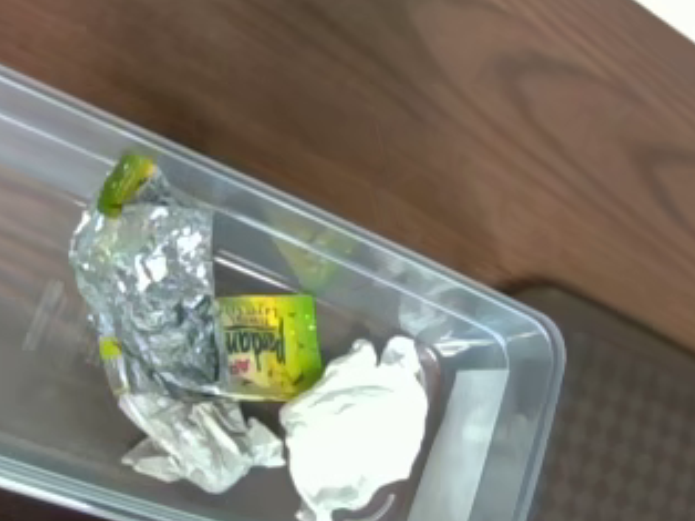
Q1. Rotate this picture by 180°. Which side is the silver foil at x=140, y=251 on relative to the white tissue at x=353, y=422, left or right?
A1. right

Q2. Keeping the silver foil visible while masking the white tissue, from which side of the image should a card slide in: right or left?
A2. right

